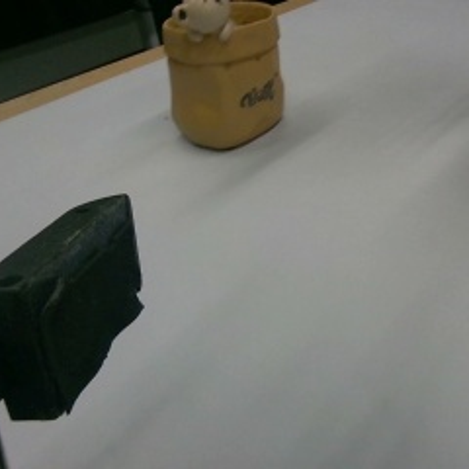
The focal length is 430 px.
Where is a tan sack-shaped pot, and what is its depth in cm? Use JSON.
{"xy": [223, 73], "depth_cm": 26.4}
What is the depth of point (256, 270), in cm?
21.1
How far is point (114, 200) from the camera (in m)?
0.091
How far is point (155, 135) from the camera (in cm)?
32.4
